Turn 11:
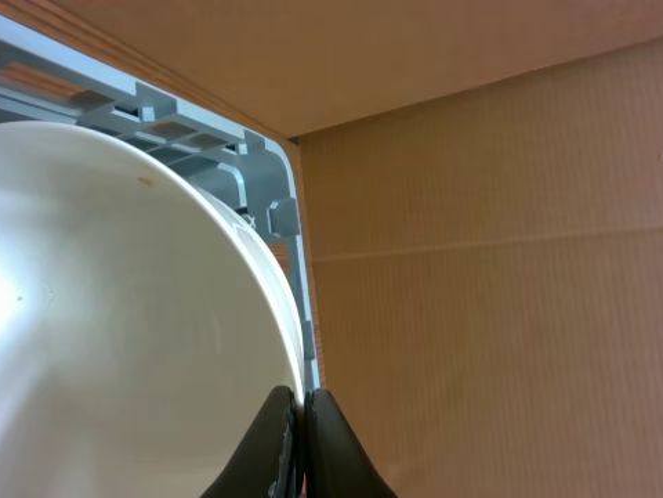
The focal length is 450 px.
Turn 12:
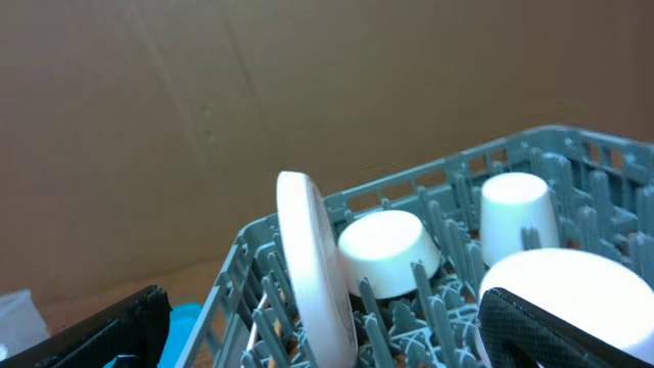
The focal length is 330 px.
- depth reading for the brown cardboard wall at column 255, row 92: 0.578 m.
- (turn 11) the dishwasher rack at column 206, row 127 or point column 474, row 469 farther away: Point column 474, row 469.
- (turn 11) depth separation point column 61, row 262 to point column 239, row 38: 0.206 m.
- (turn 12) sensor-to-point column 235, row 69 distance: 0.568 m.
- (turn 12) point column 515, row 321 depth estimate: 0.078 m.
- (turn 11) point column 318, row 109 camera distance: 0.510 m.
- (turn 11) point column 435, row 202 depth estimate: 0.547 m.
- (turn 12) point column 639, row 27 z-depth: 0.500 m.
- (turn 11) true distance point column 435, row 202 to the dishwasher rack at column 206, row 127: 0.356 m.
